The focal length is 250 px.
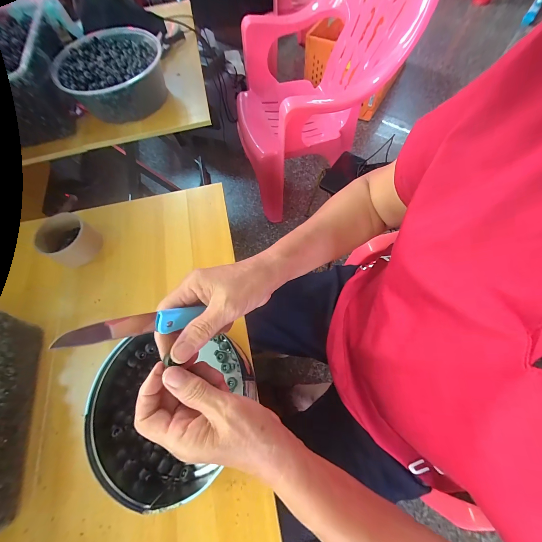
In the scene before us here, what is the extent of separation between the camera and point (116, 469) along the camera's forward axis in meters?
0.294

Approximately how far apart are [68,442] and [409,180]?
0.538 m

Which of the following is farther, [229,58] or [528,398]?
[229,58]

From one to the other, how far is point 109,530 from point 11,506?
124 millimetres

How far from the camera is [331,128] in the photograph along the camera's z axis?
857 millimetres

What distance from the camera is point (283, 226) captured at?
107.8 centimetres

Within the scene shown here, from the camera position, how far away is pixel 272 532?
296 millimetres

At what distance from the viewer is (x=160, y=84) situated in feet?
2.020

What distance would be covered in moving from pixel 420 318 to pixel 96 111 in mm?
749

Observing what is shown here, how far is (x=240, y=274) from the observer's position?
0.247 metres

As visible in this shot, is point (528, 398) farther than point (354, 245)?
No

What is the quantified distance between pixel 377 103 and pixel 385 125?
11.5 cm

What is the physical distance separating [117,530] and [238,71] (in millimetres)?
1436

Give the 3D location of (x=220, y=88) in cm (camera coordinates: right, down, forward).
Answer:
(-20.5, -74.3, 102.1)

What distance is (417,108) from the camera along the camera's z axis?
4.163 feet

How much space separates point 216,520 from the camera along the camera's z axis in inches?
11.74

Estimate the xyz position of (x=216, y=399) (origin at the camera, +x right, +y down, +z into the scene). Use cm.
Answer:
(-4.5, 10.6, 20.8)

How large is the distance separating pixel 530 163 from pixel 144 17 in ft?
3.127

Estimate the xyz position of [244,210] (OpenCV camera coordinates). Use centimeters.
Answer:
(-12.0, -27.1, 111.6)

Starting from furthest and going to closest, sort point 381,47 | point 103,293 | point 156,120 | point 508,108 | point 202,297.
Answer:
point 381,47 → point 156,120 → point 103,293 → point 202,297 → point 508,108

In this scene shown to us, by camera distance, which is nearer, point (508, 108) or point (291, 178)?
point (508, 108)

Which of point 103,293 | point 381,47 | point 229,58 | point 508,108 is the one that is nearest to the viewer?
point 508,108

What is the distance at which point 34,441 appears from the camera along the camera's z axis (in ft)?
1.099
